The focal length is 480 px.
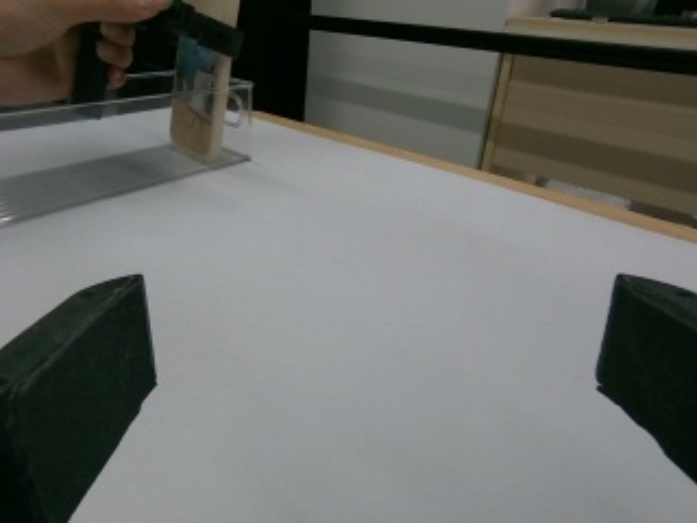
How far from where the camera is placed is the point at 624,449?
18.9cm

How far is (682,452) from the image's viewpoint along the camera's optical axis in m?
0.076

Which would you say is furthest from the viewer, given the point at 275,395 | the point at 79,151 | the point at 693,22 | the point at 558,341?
the point at 693,22

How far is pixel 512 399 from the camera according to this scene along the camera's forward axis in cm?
20.9

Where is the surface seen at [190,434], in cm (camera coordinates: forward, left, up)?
(18.0, 6.1, -6.7)

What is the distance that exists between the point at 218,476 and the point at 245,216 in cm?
22.5

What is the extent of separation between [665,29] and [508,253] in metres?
1.219

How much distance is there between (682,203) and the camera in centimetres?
128.0

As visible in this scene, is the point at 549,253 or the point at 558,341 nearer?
the point at 558,341

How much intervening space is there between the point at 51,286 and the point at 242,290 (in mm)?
109

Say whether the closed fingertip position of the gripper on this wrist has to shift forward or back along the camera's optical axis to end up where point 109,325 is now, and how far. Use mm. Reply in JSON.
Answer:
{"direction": "back", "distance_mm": 37}

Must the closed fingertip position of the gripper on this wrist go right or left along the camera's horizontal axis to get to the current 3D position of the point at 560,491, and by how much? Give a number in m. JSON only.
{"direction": "right", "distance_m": 0.071}

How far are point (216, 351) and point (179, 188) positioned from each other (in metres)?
0.224

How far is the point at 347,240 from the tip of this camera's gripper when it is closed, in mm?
224

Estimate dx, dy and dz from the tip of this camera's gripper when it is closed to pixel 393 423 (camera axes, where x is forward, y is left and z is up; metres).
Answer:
(0.080, -0.013, -0.059)

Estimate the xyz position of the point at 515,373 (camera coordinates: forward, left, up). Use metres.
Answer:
(0.224, -0.078, -0.053)

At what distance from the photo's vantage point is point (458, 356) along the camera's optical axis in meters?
0.233

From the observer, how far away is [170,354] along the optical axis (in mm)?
219

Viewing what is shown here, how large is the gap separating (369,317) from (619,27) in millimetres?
1323

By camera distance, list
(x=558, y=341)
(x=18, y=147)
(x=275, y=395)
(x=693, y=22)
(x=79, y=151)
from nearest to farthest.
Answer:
1. (x=275, y=395)
2. (x=558, y=341)
3. (x=18, y=147)
4. (x=79, y=151)
5. (x=693, y=22)

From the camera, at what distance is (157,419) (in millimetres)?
185

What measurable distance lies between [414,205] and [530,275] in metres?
0.124

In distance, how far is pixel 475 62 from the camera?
143.0cm

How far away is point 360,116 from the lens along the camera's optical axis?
5.693ft

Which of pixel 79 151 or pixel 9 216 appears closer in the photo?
pixel 9 216

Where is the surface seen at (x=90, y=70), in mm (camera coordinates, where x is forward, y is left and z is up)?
(367, 205, 152)

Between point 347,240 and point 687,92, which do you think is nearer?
point 347,240
